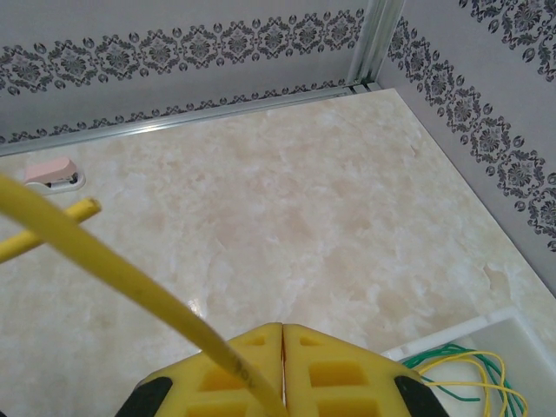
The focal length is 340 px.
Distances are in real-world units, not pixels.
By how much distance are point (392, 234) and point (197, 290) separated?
25.4cm

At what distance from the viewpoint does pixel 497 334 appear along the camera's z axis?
12.85 inches

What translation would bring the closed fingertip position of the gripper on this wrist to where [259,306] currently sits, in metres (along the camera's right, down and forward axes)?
(-0.022, 0.070, 0.289)

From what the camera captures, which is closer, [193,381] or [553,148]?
[193,381]

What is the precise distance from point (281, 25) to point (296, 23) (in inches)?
0.98

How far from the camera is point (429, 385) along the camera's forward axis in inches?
12.67

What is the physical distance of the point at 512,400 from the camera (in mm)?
326

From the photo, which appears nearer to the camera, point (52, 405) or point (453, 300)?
point (52, 405)

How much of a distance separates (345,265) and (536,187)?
9.76 inches

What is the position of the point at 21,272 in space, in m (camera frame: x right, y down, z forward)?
(-0.291, 0.068, 0.382)

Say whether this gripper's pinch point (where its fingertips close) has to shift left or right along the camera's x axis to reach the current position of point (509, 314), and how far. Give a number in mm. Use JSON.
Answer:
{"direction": "right", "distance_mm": 215}

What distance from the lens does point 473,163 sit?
0.48 metres

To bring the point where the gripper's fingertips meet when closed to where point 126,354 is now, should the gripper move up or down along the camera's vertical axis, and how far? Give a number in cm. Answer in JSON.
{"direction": "down", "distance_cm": 11.0}

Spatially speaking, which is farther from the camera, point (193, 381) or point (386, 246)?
point (386, 246)

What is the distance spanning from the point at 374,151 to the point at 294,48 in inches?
8.91

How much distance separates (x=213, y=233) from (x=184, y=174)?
0.339ft

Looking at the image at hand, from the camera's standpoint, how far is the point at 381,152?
1.716ft

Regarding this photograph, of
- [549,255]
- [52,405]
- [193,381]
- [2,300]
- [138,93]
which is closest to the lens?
[193,381]

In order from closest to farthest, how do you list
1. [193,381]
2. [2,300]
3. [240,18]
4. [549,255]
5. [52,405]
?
[193,381], [52,405], [2,300], [549,255], [240,18]

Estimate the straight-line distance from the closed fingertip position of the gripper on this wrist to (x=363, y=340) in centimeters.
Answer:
30.9

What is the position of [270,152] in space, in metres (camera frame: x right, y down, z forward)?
(-0.011, -0.088, 0.507)

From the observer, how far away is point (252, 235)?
1.409 feet

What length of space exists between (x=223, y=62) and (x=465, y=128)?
38.3 cm

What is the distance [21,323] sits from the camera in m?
0.35

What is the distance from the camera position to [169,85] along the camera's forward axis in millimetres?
556

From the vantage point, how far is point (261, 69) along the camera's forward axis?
1.927 ft

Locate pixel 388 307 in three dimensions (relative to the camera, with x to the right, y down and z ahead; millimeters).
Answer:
(127, 109, 392)
